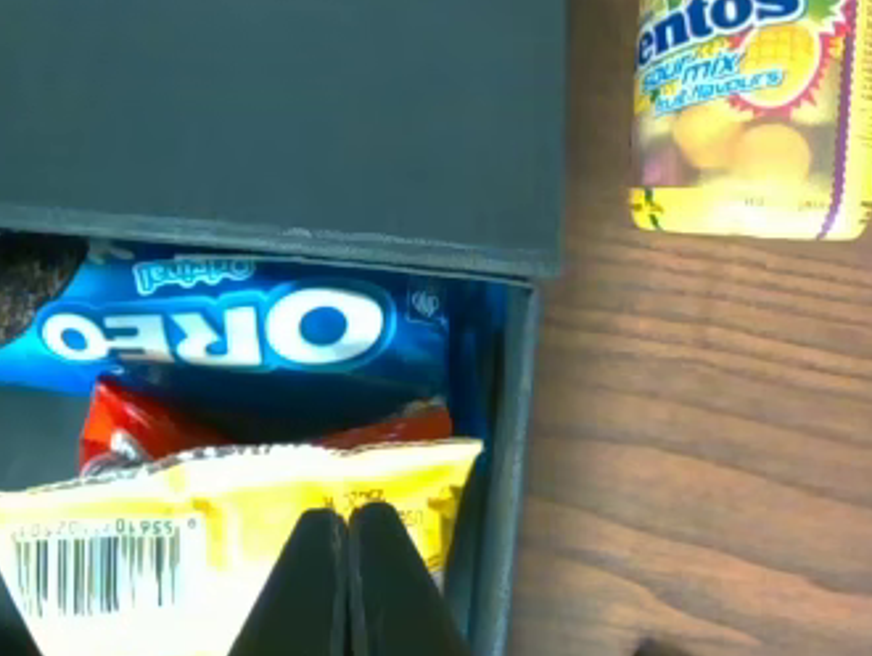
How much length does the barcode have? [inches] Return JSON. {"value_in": 1.6}
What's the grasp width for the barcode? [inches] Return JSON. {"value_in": 0.6}
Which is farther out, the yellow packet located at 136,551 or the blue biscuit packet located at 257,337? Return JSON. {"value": "blue biscuit packet"}
